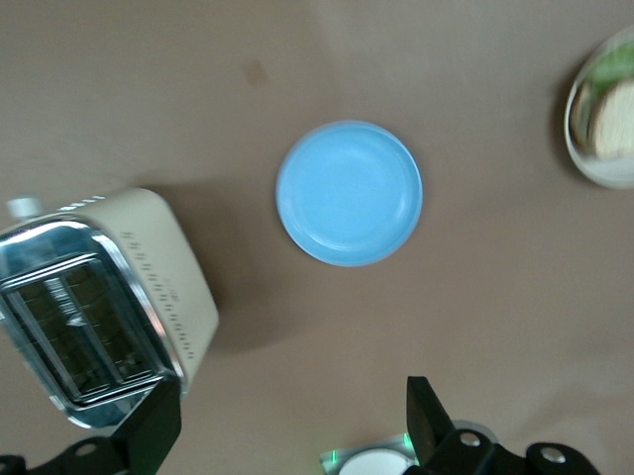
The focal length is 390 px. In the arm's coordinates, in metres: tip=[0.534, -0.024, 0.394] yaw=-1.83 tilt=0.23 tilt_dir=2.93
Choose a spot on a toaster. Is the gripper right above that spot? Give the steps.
Toaster: pixel (109, 312)
Spot straight below the gripper: (308, 196)
Gap right in the image ≈ -0.221 m
Gap up in the image ≈ -0.091 m
Image right, in the arm's axes = (cos(yaw), sin(yaw)) = (cos(-1.83), sin(-1.83)) = (-0.256, -0.967)
Image up, in the arm's axes = (-sin(yaw), cos(yaw)) = (0.967, -0.256)
Move = gap right · image right + gap up · image up = -0.221 · (-0.256, -0.967) + (-0.091) · (0.967, -0.256) = (-0.031, 0.237) m
Goal = tip + move = (0.534, -0.024) + (-0.031, 0.237) = (0.503, 0.213) m
Distance to move = √((-0.031)² + 0.237²) = 0.239 m
Lined up (within 0.02 m)? 0.239 ≥ 0.02, so no
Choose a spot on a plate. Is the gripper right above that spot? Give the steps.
Plate: pixel (349, 195)
Spot straight below the gripper: (308, 196)
Gap right in the image ≈ 0.057 m
Gap up in the image ≈ 0.001 m
Image right, in the arm's axes = (cos(yaw), sin(yaw)) = (cos(-1.83), sin(-1.83)) = (-0.256, -0.967)
Image up, in the arm's axes = (-sin(yaw), cos(yaw)) = (0.967, -0.256)
Move = gap right · image right + gap up · image up = 0.057 · (-0.256, -0.967) + 0.001 · (0.967, -0.256) = (-0.014, -0.055) m
Goal = tip + move = (0.534, -0.024) + (-0.014, -0.055) = (0.520, -0.079) m
Distance to move = √((-0.014)² + (-0.055)²) = 0.057 m
Lined up (within 0.02 m)? 0.057 ≥ 0.02, so no
